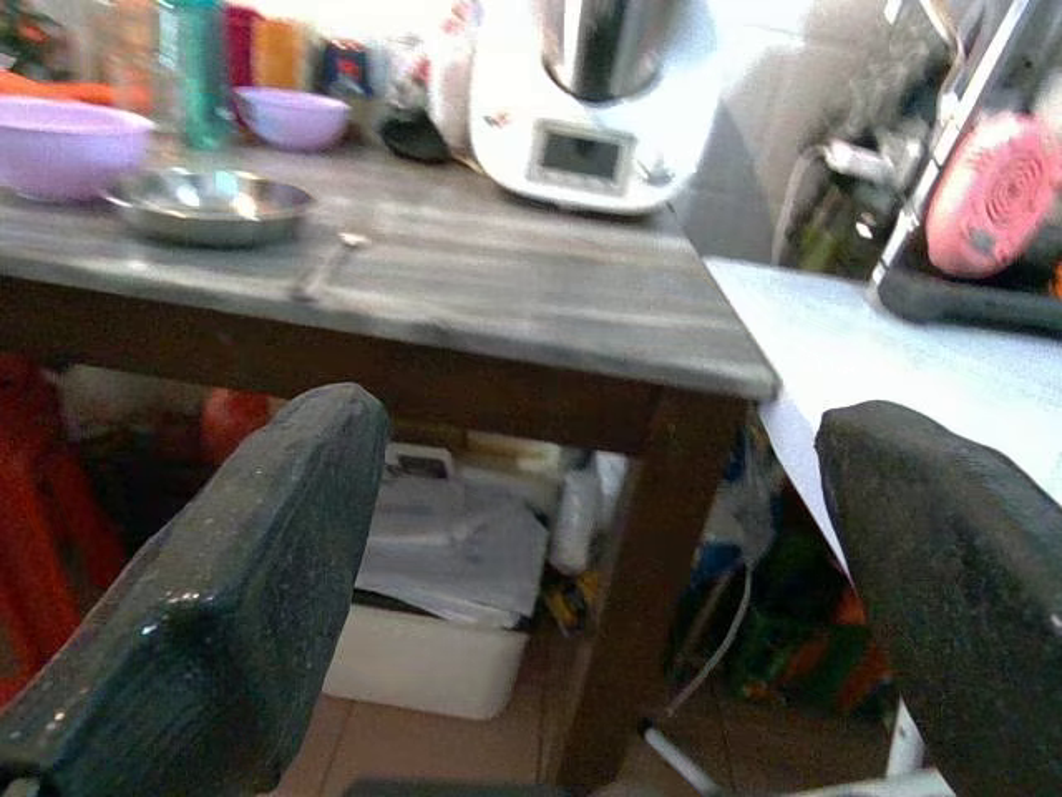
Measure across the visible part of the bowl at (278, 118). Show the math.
Actual span ≈ 13.1 cm
Endpoints: (240, 115), (346, 125)
Span in pixels = √((346 - 240)² + (125 - 115)²) = 106 px
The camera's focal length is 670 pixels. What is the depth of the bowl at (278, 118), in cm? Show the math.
Distance = focal length · actual span / span in pixels = 670 · 13.1 / 106 = 82.8 cm
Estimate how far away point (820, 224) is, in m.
0.892
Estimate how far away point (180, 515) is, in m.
0.066
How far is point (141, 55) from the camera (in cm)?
71.8
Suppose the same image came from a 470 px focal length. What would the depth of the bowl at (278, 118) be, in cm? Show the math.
Distance = focal length · actual span / span in pixels = 470 · 13.1 / 106 = 58.1 cm
